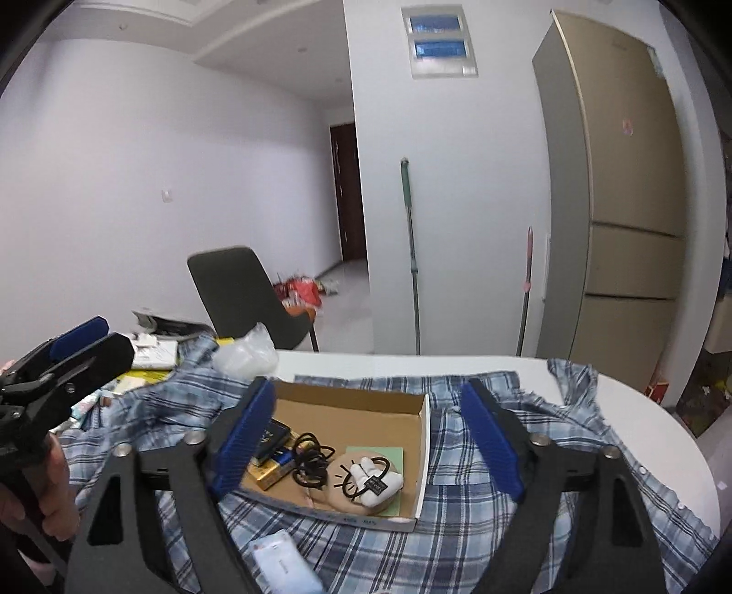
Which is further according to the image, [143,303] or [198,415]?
[143,303]

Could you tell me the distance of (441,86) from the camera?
1017 mm

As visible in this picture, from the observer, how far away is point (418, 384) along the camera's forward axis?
17.23 inches

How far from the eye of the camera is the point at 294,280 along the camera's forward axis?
2594 mm

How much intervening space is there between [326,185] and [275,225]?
1443mm

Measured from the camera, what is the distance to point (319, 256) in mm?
3680

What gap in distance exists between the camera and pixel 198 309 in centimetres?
182.6

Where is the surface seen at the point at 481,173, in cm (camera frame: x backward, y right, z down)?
(-114.1, 55.4, -62.0)

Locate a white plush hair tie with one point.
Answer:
[378,480]

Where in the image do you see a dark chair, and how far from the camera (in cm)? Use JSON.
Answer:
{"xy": [247, 293], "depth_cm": 102.1}

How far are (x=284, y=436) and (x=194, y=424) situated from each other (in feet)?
0.53

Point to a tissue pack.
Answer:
(284, 567)

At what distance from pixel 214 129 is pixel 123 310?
1.55m

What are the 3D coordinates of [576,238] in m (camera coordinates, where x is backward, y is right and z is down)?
(-0.810, 0.790, -0.250)

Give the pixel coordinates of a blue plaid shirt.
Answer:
(476, 462)

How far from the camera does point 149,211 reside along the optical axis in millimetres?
1319

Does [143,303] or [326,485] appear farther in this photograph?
[143,303]

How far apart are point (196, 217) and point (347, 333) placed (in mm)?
1509

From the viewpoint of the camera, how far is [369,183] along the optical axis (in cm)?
132.3

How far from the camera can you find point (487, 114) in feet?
3.32

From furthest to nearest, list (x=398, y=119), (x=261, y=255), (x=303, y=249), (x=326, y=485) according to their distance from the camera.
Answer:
(x=303, y=249) > (x=261, y=255) > (x=398, y=119) > (x=326, y=485)

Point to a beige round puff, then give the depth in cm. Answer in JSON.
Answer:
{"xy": [341, 496], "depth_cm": 24.0}

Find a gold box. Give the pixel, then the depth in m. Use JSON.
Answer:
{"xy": [268, 478], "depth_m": 0.263}
